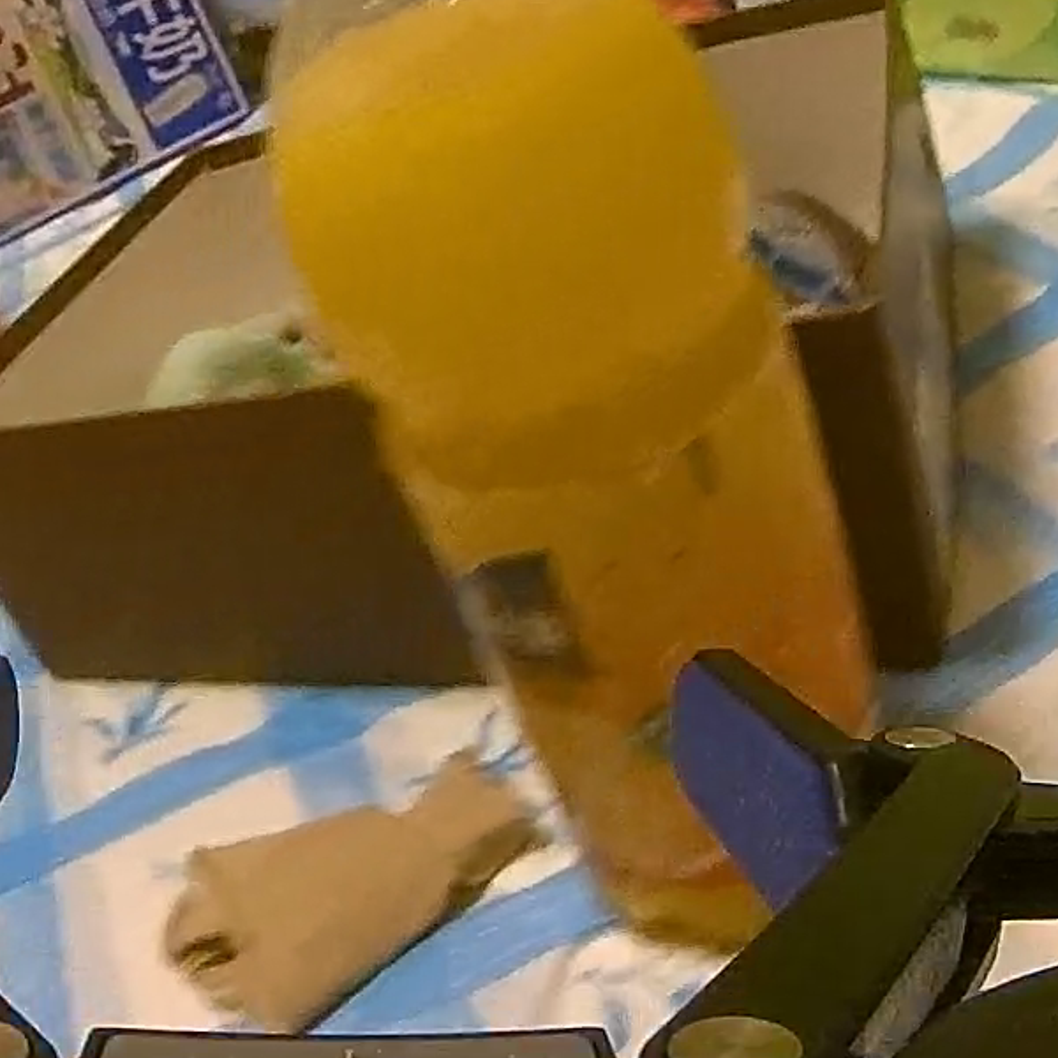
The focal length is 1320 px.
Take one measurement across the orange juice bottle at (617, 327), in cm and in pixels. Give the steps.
True size: about 8.0 cm
Edges: (368, 399), (771, 284)
Apparent size = sqrt((771 - 368)^2 + (399 - 284)^2) = 419 px
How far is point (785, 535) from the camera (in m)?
0.25
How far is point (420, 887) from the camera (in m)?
0.33
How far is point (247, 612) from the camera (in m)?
0.43
